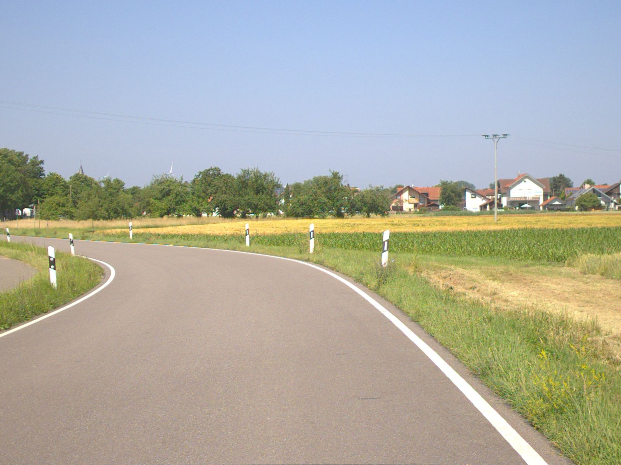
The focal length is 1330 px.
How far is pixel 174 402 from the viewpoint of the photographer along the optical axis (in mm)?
10738

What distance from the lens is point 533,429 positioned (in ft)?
29.3

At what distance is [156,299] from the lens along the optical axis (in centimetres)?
2469

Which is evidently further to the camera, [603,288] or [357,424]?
[603,288]

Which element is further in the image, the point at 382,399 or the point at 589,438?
the point at 382,399

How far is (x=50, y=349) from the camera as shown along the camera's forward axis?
15975mm

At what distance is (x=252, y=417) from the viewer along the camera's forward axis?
9.79 m

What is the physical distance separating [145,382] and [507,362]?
129 inches

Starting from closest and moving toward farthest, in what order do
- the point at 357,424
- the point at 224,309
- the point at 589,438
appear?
the point at 589,438 < the point at 357,424 < the point at 224,309

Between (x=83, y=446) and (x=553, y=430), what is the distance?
122 inches

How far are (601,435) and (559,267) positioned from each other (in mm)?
34762

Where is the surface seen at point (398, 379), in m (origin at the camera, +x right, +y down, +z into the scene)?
(0.77, 1.29, 11.76)

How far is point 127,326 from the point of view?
1882 centimetres

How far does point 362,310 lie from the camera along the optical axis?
1955cm

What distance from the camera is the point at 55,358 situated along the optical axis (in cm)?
1472

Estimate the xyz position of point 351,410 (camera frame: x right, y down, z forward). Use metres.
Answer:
(0.30, 1.33, 9.96)

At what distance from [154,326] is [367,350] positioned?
5295 mm

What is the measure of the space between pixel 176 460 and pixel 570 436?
2484 mm

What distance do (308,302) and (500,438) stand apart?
13252 mm

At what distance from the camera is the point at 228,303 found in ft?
74.5

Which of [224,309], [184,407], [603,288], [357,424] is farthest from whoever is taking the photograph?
[603,288]

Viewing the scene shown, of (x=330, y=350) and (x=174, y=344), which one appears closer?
(x=330, y=350)

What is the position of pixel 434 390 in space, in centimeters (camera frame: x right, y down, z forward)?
(101, 129, 1089)
